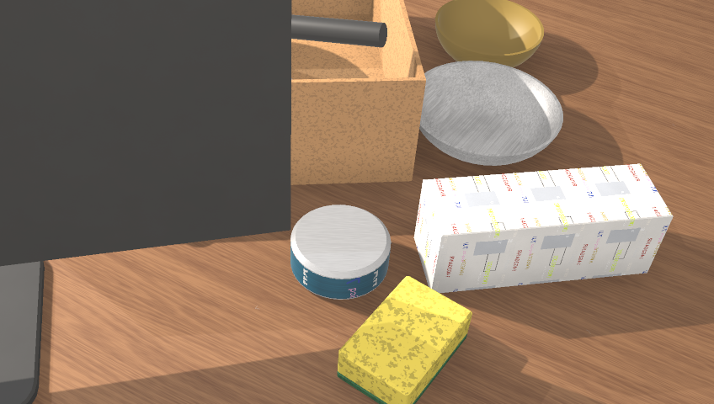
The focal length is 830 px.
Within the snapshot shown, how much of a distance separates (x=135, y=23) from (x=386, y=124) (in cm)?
30.9

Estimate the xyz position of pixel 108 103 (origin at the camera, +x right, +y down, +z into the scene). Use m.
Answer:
(-0.157, -0.062, 0.521)

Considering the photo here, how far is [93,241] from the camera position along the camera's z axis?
60.1 cm

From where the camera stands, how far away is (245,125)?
558 mm

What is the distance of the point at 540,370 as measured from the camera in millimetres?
654

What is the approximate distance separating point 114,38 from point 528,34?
23.20 inches

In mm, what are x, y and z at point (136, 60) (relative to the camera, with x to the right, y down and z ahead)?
(-134, -86, 504)

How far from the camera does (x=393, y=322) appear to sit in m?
0.637

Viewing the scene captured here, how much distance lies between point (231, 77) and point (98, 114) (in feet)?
0.285

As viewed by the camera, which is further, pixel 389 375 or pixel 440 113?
pixel 440 113

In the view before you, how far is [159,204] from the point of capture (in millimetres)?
590

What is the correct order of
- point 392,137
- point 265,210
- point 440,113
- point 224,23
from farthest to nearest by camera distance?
1. point 440,113
2. point 392,137
3. point 265,210
4. point 224,23

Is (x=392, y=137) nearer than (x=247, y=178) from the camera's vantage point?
No

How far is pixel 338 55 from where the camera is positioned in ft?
3.093

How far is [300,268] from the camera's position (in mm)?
684

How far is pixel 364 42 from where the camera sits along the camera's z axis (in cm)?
73.4

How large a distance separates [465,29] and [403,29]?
0.689 feet
